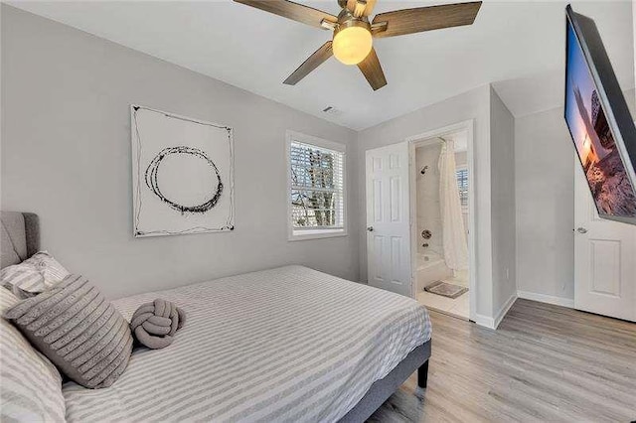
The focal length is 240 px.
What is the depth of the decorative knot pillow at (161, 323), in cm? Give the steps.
Edges: (170, 301), (140, 345)
Physical span ≈ 25.5 cm
Span in the image = √((170 - 140)² + (345 - 301)²) = 53 px
Depth = focal length × physical span / span in the image = 240 × 25.5 / 53 = 115.5 cm
